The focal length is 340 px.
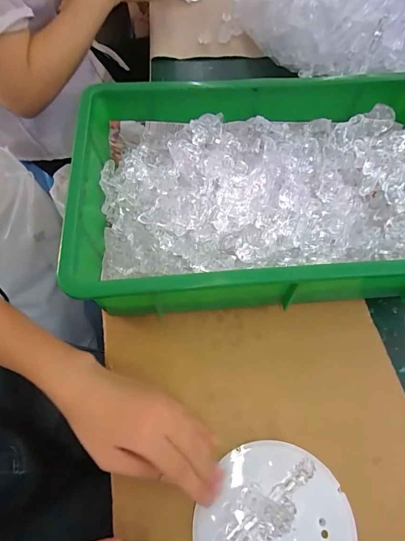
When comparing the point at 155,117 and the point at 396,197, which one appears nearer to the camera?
the point at 396,197

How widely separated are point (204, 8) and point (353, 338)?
0.686 m

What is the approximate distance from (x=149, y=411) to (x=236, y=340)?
13.0 centimetres

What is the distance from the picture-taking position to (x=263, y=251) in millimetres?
328

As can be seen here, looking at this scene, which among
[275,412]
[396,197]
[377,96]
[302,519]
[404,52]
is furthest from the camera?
[404,52]

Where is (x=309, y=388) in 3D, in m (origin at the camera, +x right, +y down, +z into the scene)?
(0.108, 0.119, 0.328)

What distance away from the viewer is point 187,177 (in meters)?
0.379

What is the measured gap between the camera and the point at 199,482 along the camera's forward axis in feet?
0.851

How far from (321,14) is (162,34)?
1.021 feet

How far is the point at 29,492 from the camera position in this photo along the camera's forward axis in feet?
1.245

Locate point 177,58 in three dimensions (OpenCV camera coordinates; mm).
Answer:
(-41, -360, 600)

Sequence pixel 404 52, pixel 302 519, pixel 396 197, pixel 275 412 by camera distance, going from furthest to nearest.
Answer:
pixel 404 52
pixel 396 197
pixel 275 412
pixel 302 519

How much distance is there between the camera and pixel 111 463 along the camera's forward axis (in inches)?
9.99

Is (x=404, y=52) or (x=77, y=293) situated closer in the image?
(x=77, y=293)

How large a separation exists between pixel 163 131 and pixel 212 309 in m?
0.246

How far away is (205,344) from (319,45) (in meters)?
0.447

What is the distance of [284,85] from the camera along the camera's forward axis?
1.365ft

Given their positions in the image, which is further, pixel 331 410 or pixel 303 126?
pixel 303 126

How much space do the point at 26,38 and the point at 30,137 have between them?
21.5 centimetres

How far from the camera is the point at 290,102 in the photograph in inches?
16.95

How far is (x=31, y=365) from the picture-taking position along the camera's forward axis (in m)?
0.293

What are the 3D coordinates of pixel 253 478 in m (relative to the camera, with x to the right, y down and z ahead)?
(0.044, 0.179, 0.281)

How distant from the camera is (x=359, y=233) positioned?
13.87 inches
